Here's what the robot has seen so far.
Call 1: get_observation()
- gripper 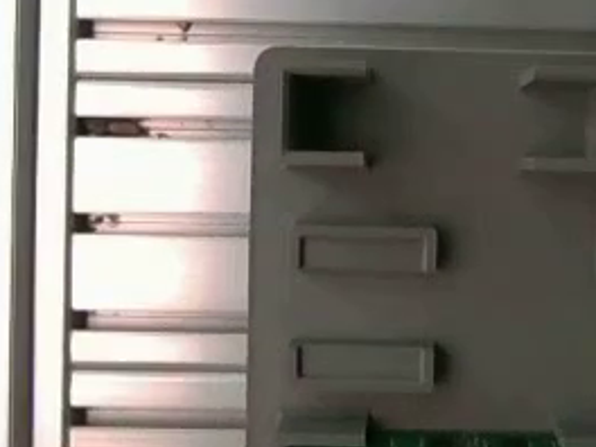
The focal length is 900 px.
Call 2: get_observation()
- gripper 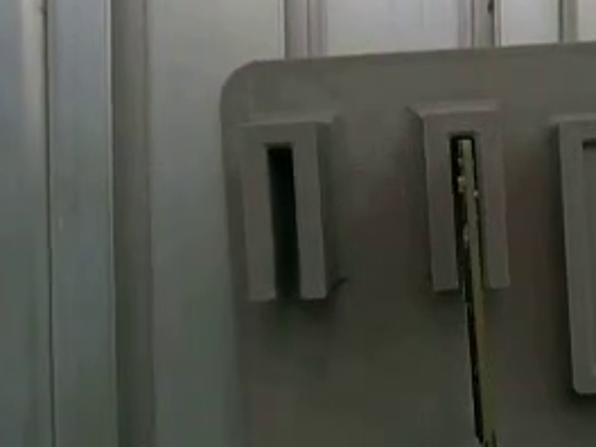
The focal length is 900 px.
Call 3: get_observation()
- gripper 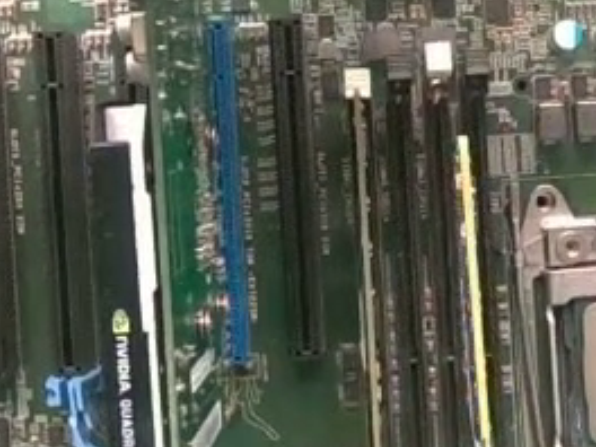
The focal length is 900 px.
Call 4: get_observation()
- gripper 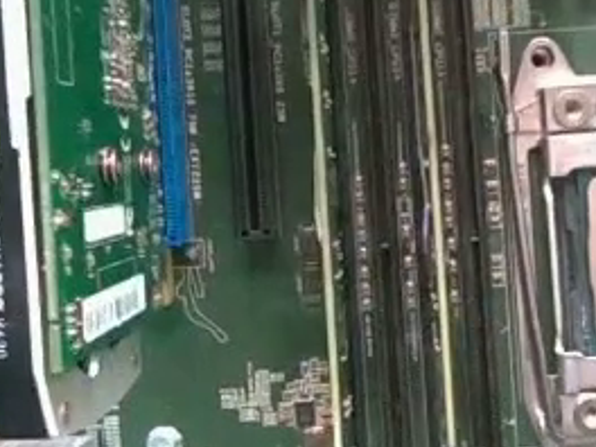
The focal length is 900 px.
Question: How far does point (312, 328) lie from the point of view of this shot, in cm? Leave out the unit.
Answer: 21.1

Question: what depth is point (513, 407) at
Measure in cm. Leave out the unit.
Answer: 20.5

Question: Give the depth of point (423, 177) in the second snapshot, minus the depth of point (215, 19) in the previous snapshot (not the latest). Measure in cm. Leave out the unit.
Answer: -4.9

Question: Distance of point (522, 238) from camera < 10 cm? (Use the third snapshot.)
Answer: Nope.

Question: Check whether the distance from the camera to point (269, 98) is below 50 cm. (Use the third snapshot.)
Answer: Yep.

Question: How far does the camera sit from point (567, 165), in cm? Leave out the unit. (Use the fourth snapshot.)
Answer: 19.5

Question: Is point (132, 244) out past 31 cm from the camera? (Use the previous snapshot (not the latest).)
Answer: Nope.

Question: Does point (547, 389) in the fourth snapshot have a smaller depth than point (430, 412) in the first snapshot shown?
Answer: Yep.

